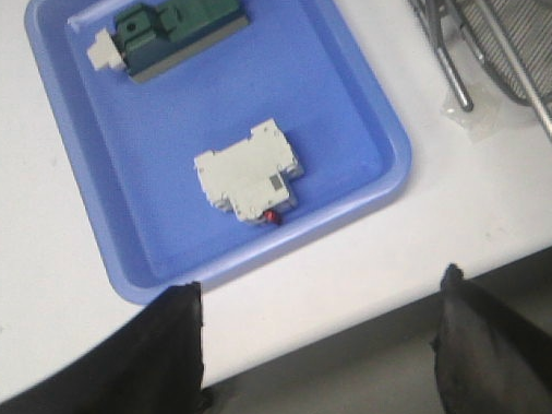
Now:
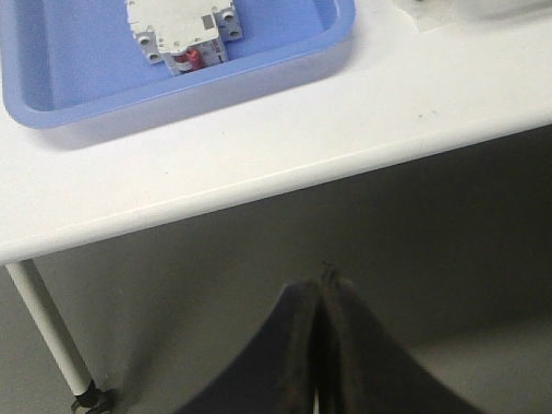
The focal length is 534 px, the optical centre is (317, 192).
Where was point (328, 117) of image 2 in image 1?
[400, 247]
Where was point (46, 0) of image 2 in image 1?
[114, 155]
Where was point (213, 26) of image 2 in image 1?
[282, 186]
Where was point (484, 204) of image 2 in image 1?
hidden
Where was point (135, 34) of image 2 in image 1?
[212, 202]
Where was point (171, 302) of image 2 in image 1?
hidden
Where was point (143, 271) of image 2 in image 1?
hidden
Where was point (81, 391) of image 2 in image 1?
hidden
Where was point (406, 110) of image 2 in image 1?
[472, 231]
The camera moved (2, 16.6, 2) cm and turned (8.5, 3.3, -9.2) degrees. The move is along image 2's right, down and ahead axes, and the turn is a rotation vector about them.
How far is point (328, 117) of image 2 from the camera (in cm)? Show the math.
Match in image 1: (400, 247)
Lens distortion: small
Corrected for the turn = (400, 247) rotated by (-8.5, -3.3, 9.2) degrees = (354, 338)
Shift in y = 338 − 117 = 221 px
Pixels from centre = 338 − 192 = 146 px
Depth = (focal length × move down − pixels from centre × move ahead) / shift = (534 × 16.6 − 146 × 2) / 221 = (8864.4 − 292) / 221 = 8572.4 / 221 = 38.8 cm
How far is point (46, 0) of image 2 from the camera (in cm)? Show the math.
Match in image 1: (114, 155)
Lens distortion: small
Corrected for the turn = (114, 155) rotated by (-8.5, -3.3, 9.2) degrees = (81, 199)
Shift in y = 199 − 0 = 199 px
Pixels from centre = 199 − 192 = 7 px
Depth = (focal length × move down − pixels from centre × move ahead) / shift = (534 × 16.6 − 7 × 2) / 199 = (8864.4 − 14) / 199 = 8850.4 / 199 = 44.5 cm
